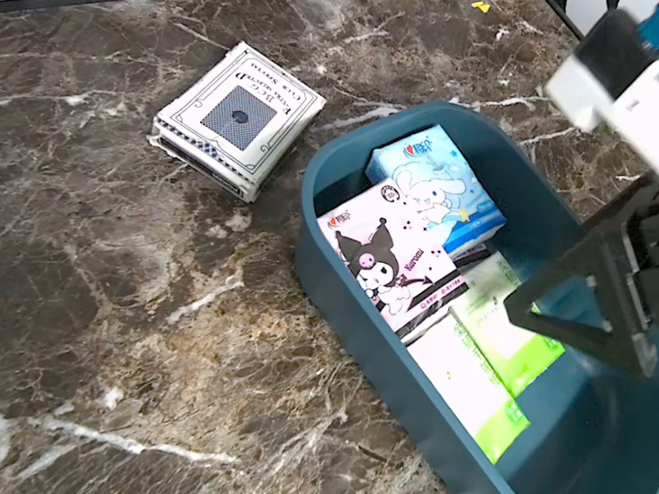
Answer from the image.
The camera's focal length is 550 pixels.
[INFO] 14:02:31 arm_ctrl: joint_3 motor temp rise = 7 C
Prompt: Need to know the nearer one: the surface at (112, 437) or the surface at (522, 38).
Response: Of the two, the surface at (112, 437) and the surface at (522, 38), the one nearest the camera is the surface at (112, 437).

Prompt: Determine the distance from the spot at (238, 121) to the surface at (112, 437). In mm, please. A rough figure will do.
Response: The Euclidean distance from the spot at (238, 121) to the surface at (112, 437) measures 175 mm.

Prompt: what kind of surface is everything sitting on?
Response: A dark brown marble-look surface with white veins.

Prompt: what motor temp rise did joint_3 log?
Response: 7 C

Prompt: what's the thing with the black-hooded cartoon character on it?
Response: It's a small pink and white pack with a Kuromi design.

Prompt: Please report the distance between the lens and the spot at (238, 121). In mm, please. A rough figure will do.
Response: In camera coordinates, the spot at (238, 121) has a depth of 354 mm.

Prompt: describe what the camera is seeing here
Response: A teal bin holding cartoon-print packs and green and white packets sits on a brown marbled surface, with a worn white card box beside it and part of a gripper at the right.

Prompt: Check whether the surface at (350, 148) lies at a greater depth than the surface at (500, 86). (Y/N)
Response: N.

